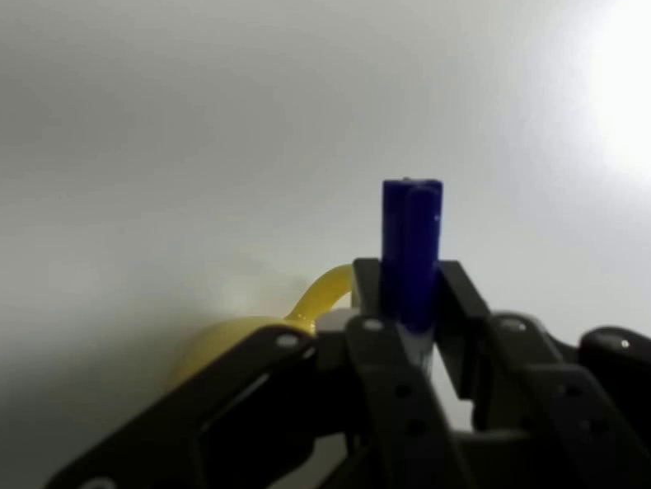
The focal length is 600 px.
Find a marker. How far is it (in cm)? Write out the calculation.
Pixel: (411, 237)
Edges: (381, 273), (435, 275)
Span in the image = √((435 - 381)² + (275 - 273)²) = 54 px
Real span ≈ 1.3 cm
Depth = focal length · real span / span in the image = 600 · 1.3 / 54 = 14.4 cm
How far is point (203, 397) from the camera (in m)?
0.10
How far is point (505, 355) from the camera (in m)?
0.12
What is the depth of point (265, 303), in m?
0.30
